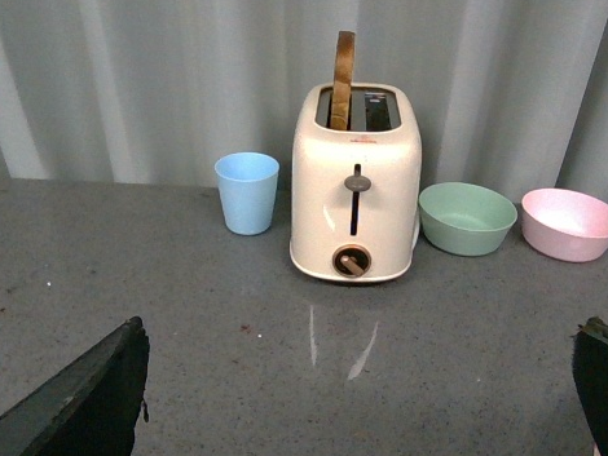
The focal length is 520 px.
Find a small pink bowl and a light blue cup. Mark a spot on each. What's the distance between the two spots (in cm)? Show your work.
Small pink bowl: pixel (578, 217), depth ≈ 67.6 cm
Light blue cup: pixel (242, 213), depth ≈ 62.7 cm
Gap across the image ≈ 43.5 cm
Depth gap = 67.6 - 62.7 = 4.9 cm
Straight-line distance = sqrt(gap across the image^2 + depth gap^2) = sqrt(43.5^2 + 4.9^2) = 43.8 cm
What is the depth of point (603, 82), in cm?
64.7
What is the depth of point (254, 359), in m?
0.470
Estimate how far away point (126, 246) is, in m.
0.621
